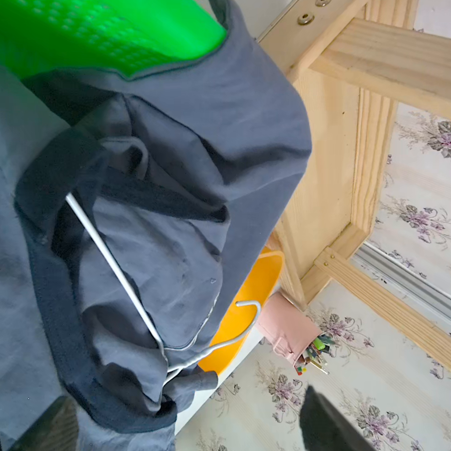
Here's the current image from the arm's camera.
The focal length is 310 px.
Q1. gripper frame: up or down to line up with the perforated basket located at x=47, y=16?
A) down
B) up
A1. B)

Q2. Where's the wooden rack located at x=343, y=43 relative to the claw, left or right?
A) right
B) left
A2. A)

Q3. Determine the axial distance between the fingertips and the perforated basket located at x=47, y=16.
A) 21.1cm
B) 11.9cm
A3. B)

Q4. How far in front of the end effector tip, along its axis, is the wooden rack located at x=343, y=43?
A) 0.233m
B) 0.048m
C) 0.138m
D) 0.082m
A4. A)

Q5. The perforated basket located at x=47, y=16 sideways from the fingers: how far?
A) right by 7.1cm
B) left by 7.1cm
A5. B)

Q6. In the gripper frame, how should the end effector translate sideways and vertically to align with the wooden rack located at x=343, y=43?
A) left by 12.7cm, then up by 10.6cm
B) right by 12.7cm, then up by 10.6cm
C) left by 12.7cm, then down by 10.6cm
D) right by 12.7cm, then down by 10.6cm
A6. B)

